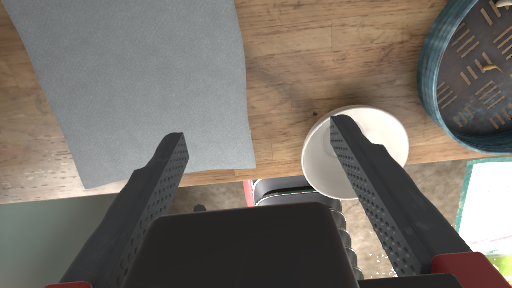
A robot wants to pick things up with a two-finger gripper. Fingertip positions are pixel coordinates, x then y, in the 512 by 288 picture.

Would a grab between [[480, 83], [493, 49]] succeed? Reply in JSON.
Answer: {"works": true}

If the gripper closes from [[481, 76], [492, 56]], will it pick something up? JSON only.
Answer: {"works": true}

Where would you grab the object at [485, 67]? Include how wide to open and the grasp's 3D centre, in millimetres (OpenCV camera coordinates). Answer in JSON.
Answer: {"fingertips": [[483, 77], [492, 56]], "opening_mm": 30, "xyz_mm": [333, -110, 429]}

